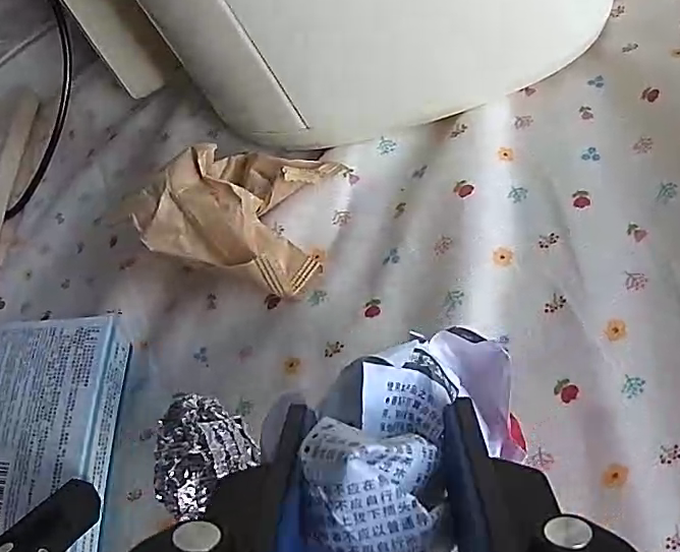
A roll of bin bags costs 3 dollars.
Q: Depth of the crumpled printed paper located at (386, 487) from the viewer? Use meters. Digits only.
A: 0.100
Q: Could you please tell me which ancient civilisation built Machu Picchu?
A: The Inca
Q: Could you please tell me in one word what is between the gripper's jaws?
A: Paper
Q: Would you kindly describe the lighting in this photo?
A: Bright, with some soft shadows
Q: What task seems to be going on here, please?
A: Picking up rubbish
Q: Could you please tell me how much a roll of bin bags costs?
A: 3 dollars
